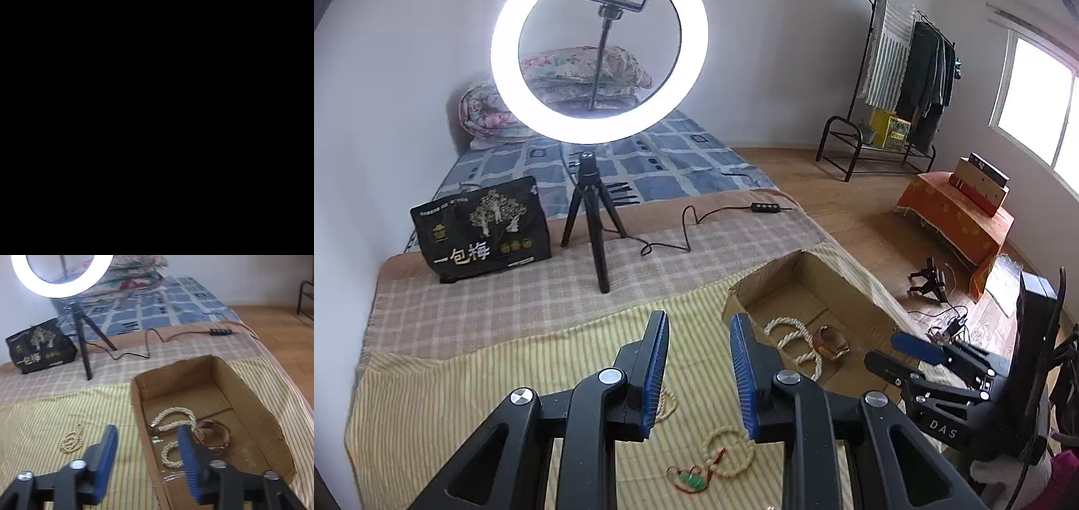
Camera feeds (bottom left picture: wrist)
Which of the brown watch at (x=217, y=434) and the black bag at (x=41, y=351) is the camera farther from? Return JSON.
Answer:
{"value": "black bag"}
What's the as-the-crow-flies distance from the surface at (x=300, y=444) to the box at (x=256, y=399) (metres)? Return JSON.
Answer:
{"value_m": 0.125}
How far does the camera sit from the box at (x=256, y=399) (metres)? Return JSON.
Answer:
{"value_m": 0.243}
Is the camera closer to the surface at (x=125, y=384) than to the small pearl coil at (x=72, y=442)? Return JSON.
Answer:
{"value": false}
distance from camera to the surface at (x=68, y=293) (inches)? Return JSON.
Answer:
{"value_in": 14.1}
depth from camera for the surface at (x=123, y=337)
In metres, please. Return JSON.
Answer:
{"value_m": 0.575}
